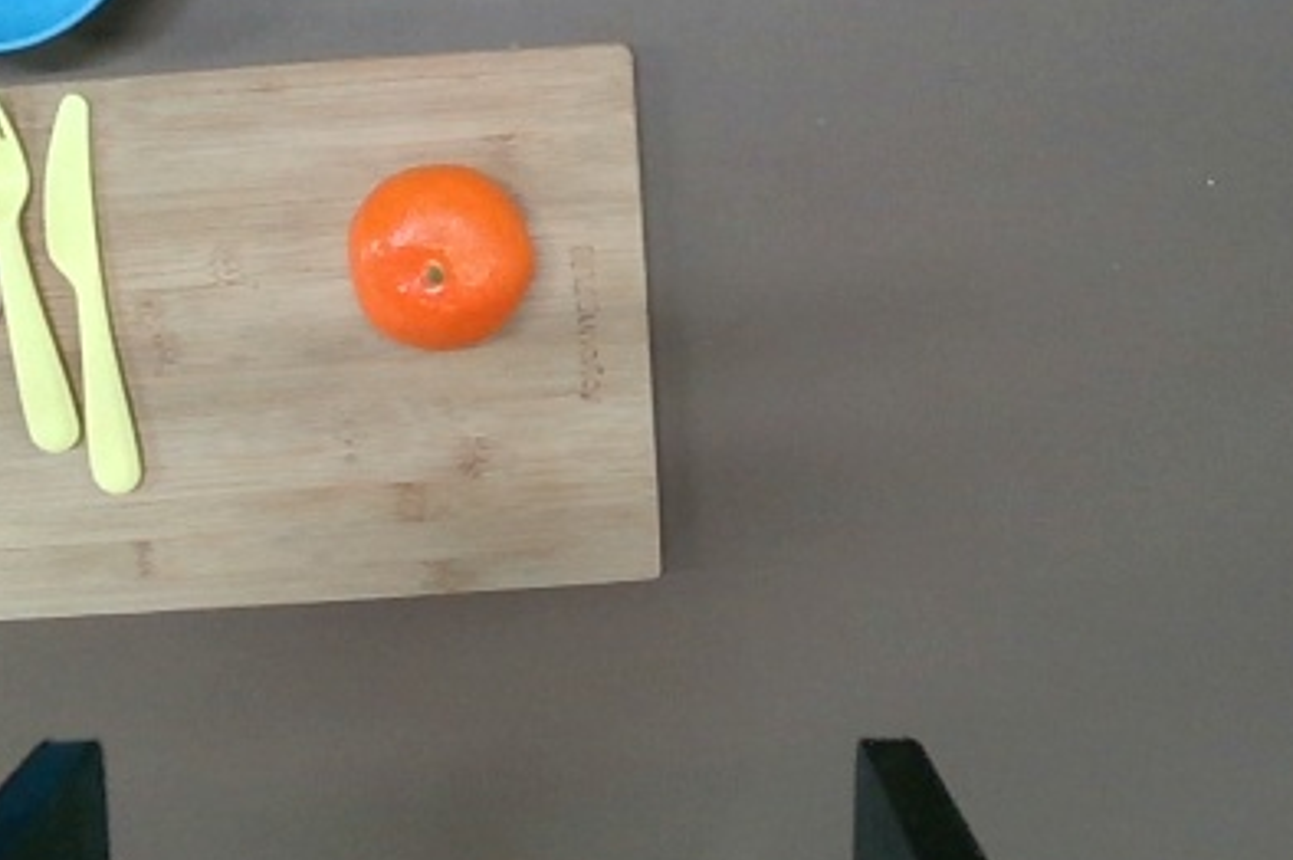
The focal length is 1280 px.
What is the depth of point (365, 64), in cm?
53.2
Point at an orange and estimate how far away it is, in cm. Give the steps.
Position in the image: (441, 247)
Edge pixels: (441, 165), (441, 349)
Apparent size = 349 - 165 = 184 px
Real size ~ 7.3 cm
Depth = focal length * real size / apparent size = 1280 * 7.3 / 184 = 50.8 cm
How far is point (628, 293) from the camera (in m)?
0.551
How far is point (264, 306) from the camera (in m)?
0.550
